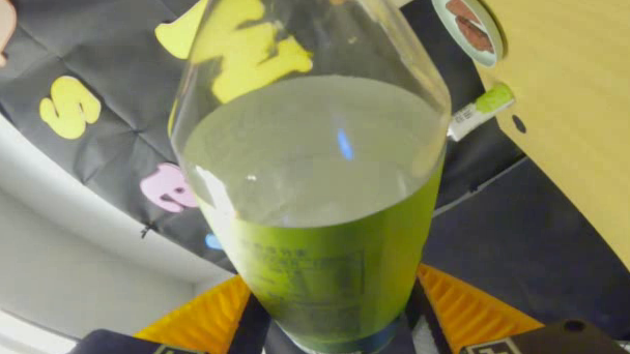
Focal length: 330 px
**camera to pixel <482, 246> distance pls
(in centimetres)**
Roughly 98.6 centimetres

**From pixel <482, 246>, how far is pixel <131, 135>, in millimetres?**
Roughly 1195 millimetres

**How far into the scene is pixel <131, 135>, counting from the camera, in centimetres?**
Roughly 92.9 centimetres

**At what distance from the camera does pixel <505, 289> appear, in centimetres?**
Roughly 85.5 centimetres

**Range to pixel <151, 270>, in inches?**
Roughly 69.3 inches

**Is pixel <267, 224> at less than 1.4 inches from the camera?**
No

